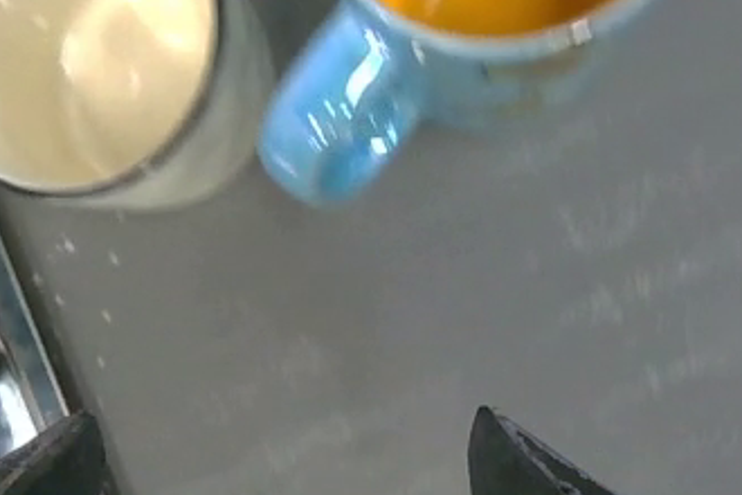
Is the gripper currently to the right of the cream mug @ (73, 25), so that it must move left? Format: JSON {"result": true}
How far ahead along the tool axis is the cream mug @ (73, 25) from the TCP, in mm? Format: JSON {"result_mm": 188}
